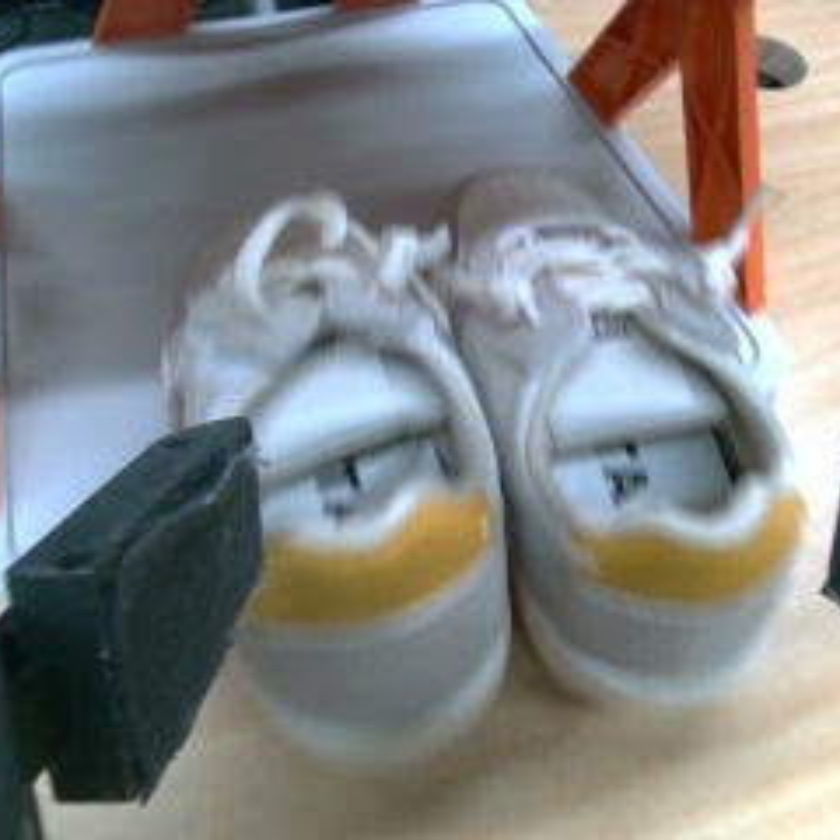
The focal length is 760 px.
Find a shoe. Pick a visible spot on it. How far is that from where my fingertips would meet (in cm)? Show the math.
Where the fingertips would meet: at (537, 471), depth ≈ 11.4 cm
Shoe: at (649, 488), depth ≈ 15.9 cm
Forward = object depth - fingertip depth = 15.9 - 11.4 = 4.5 cm
Right of the fingertips ≈ 2.7 cm
Down from the fingertips ≈ 0.7 cm
Straight-line distance = √(forward² + right² + down²) = √(4.5² + 2.7² + 0.7²) = 5.3 cm
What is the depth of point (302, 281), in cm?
17.2
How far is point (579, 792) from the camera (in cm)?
17.8
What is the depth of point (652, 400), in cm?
16.3
